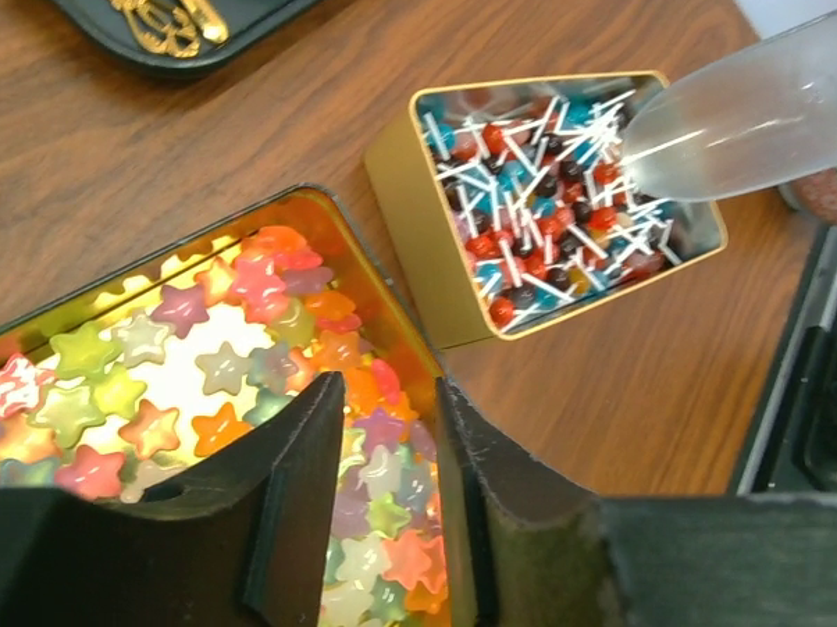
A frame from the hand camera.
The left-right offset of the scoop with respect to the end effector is 146 millimeters right.
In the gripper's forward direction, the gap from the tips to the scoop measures 114 millimeters.
